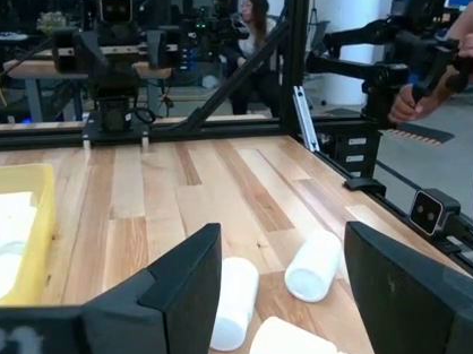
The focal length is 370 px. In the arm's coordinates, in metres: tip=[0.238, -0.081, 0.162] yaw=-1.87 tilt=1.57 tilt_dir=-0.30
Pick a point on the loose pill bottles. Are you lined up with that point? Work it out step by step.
Loose pill bottles: at (314, 265)
Spot straight below the gripper: below the picture
Offset right in the picture ≈ 0.050 m
Offset up in the picture ≈ 0.185 m
Picture right, in the arm's axes = (cos(yaw), sin(yaw)) = (cos(-1.87), sin(-1.87)) = (-0.295, -0.956)
Picture up, in the arm's axes = (-sin(yaw), cos(yaw)) = (0.956, -0.295)
Move = offset right · picture right + offset up · picture up = 0.050 · (-0.295, -0.956) + 0.185 · (0.956, -0.295) = (0.162, -0.102) m
New position = tip + move = (0.238, -0.081) + (0.162, -0.102) = (0.400, -0.183) m
Length of the move = √(0.162² + (-0.102)²) = 0.191 m
Lined up (within 0.02 m)? 0.191 ≥ 0.02, so no
